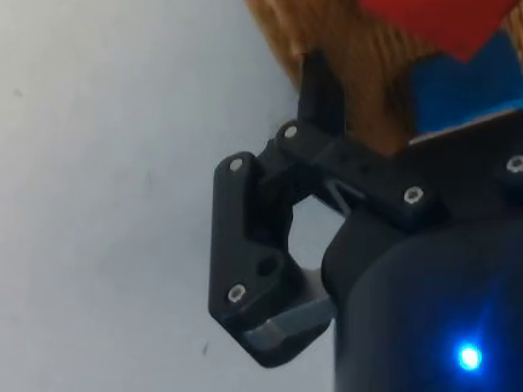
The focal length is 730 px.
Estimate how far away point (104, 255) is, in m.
0.450
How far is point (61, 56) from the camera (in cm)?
35.0
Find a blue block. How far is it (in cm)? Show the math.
Location: (455, 94)
Edge pixels: (413, 95), (520, 68)
Apparent size = sqrt((520 - 413)**2 + (95 - 68)**2) = 110 px
Actual size ~ 4.8 cm
Depth = focal length * actual size / apparent size = 730 * 4.8 / 110 = 31.9 cm
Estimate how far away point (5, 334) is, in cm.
49.8
